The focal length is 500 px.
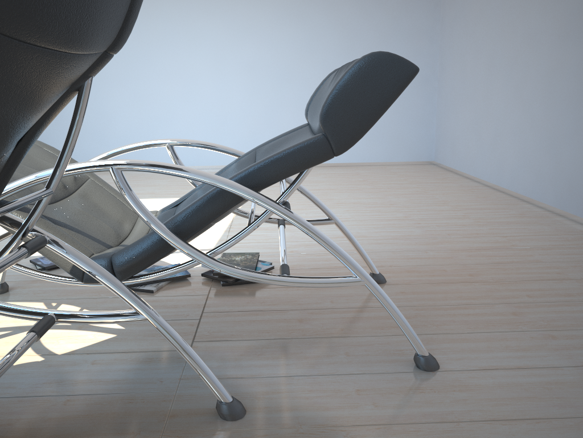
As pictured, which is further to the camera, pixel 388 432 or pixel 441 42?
pixel 441 42

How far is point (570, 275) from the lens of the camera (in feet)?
7.77

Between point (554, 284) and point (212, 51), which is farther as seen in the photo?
point (212, 51)

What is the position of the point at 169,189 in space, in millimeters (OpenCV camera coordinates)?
(-1182, -289, 4886)

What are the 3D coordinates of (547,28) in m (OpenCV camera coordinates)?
(1.86, -1.38, 3.66)

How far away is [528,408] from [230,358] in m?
0.90

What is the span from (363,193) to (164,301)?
269 cm

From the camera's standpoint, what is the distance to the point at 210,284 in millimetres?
2330

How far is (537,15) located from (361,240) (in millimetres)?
2324

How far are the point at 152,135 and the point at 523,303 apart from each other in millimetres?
5051

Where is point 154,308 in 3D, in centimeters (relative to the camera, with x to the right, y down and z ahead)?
(-57, 37, 208)

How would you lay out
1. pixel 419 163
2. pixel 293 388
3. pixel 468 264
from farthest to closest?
pixel 419 163
pixel 468 264
pixel 293 388

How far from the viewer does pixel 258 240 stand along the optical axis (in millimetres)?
3040

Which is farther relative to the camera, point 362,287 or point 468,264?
point 468,264

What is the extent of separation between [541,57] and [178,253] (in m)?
3.01

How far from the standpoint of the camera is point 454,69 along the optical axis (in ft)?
18.3

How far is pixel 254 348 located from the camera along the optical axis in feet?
5.67

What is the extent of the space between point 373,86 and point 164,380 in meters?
1.06

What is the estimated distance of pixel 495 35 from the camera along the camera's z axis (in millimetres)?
4526

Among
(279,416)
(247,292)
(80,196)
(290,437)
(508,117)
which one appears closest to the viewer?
(290,437)

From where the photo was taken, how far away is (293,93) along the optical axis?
20.0 ft

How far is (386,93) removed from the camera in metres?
1.41

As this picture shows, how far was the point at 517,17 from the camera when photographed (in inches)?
162
